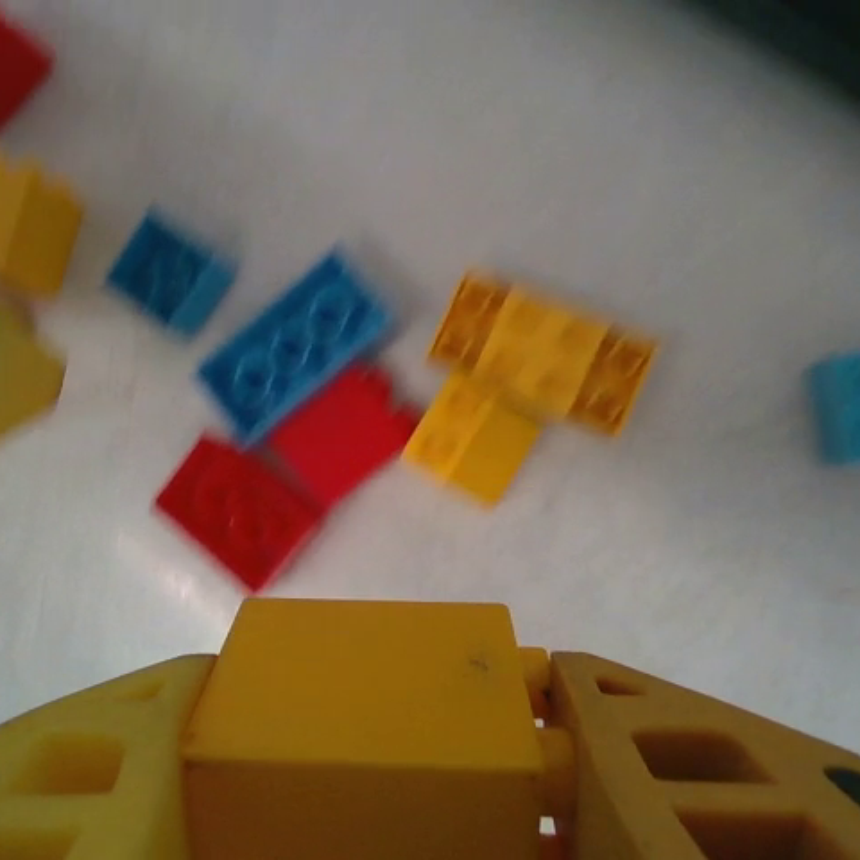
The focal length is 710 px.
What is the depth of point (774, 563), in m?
0.21
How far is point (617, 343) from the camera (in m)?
0.21
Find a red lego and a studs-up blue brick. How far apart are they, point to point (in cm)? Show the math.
Red lego: pixel (253, 520), depth ≈ 22.8 cm
Studs-up blue brick: pixel (328, 318), depth ≈ 23.1 cm
Difference in the image plane ≈ 7.0 cm
Depth difference = 23.1 − 22.8 = 0.3 cm
Distance = √(difference in the image plane² + depth difference²) = √(7.0² + 0.3²) = 7.0 cm
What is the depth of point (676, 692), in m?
0.08
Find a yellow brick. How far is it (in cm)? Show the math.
Position in the image: (472, 439)
Edge pixels: (448, 480), (499, 395)
Size in the image = √((499 − 448)² + (480 − 395)²) = 99 px
True size ≈ 2.9 cm
Distance = focal length × true size ÷ size in the image = 710 × 2.9 ÷ 99 = 20.8 cm
